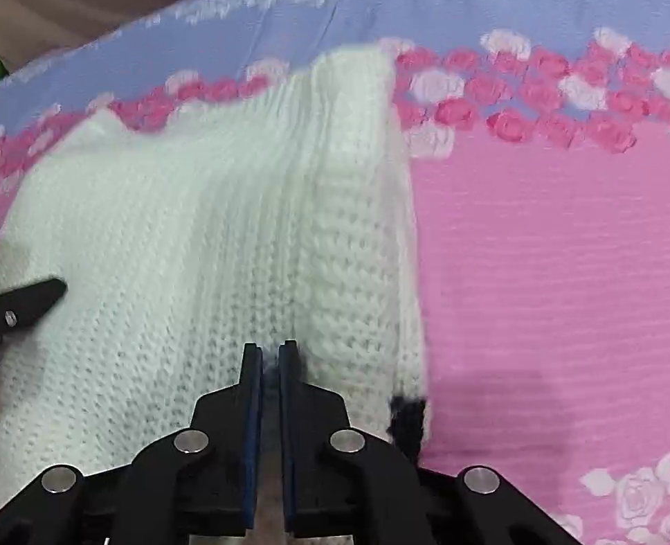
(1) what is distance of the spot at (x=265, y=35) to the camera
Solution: The distance from the camera to the spot at (x=265, y=35) is 36.4 cm.
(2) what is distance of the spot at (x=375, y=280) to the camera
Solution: The distance from the camera to the spot at (x=375, y=280) is 12.7 cm.
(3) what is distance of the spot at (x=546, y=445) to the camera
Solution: The distance from the camera to the spot at (x=546, y=445) is 15.3 cm.
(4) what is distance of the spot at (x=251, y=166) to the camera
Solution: The distance from the camera to the spot at (x=251, y=166) is 16.6 cm.
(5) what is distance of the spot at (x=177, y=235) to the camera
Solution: The distance from the camera to the spot at (x=177, y=235) is 15.5 cm.
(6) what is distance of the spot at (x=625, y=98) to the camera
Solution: The distance from the camera to the spot at (x=625, y=98) is 24.7 cm.
